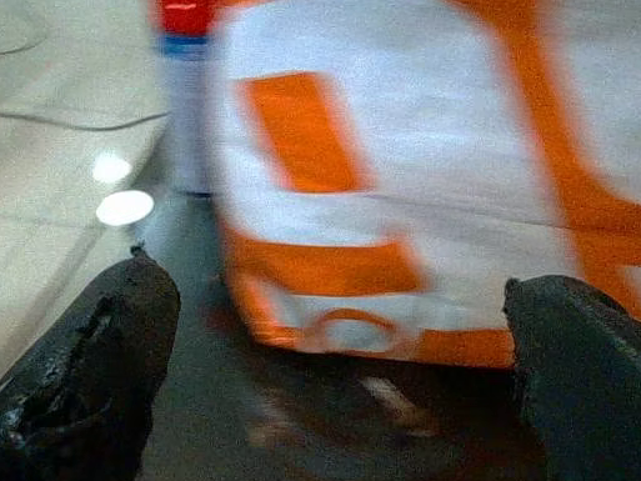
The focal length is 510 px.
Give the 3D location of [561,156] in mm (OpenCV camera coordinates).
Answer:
(98, -34, 208)

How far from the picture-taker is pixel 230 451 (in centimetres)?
28.2

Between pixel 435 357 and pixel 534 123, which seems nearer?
pixel 534 123

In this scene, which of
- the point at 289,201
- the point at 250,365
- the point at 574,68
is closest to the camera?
the point at 574,68

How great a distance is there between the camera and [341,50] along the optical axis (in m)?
0.20

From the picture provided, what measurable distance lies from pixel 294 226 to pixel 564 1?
150 millimetres

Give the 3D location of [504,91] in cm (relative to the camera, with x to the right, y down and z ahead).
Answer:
(7.1, -5.7, 19.6)

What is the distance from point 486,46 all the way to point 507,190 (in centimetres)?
6.3

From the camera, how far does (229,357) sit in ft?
1.07

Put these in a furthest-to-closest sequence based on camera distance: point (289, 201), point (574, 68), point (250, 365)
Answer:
point (250, 365) → point (289, 201) → point (574, 68)

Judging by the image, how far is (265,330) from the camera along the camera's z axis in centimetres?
31.5

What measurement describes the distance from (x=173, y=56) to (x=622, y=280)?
0.31 metres

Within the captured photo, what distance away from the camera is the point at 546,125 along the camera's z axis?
0.659 ft

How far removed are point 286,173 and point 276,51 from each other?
2.21 inches

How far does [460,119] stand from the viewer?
206 mm

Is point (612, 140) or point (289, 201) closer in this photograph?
point (612, 140)

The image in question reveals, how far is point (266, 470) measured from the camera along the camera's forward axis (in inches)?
10.85

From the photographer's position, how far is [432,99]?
20.4cm

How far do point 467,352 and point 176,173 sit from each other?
10.84 inches

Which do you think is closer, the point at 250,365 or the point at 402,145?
the point at 402,145

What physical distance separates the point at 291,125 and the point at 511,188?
0.10m

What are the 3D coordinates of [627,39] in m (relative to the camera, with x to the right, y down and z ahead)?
(0.106, -0.070, 0.177)

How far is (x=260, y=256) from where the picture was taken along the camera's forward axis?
0.28 metres
